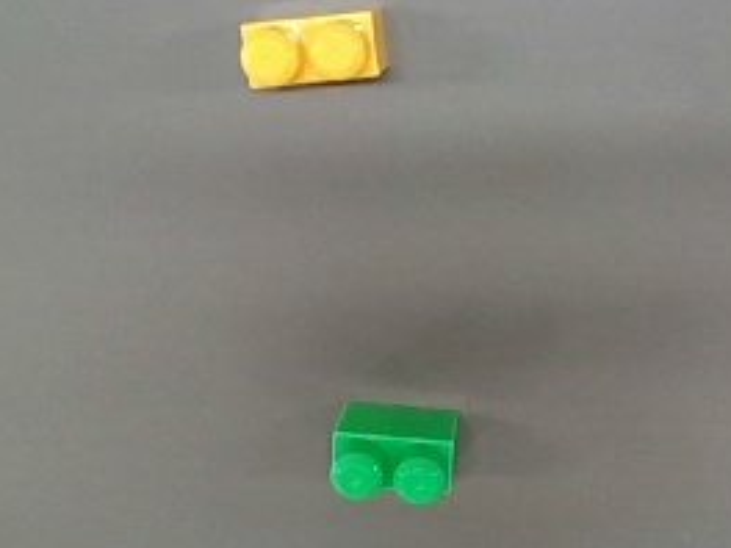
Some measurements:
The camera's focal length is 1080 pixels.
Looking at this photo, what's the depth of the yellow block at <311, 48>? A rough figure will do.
0.51m.
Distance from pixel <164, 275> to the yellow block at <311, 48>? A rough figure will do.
0.16m.
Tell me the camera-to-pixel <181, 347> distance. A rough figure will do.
0.61m.
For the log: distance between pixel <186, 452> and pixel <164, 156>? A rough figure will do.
0.17m.
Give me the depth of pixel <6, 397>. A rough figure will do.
0.63m.
